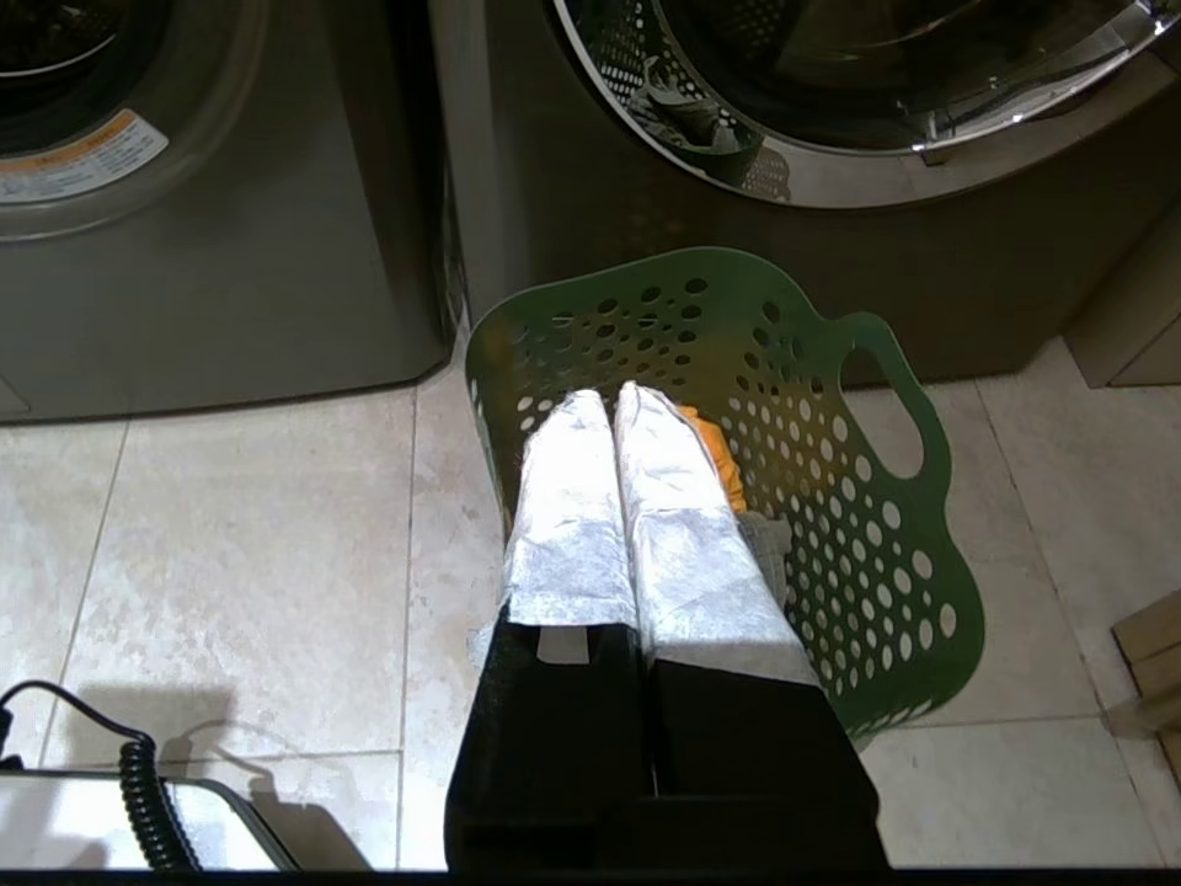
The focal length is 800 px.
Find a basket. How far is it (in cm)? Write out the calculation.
Location: (837, 492)
Endpoints: (519, 294), (983, 609)
Apparent size = √((983 - 519)² + (609 - 294)²) = 561 px
Actual size ≈ 38.9 cm
Distance = focal length × actual size / apparent size = 800 × 38.9 / 561 = 55.5 cm
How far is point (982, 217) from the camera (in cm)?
70.0
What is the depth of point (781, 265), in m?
0.743
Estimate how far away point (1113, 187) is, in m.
0.685
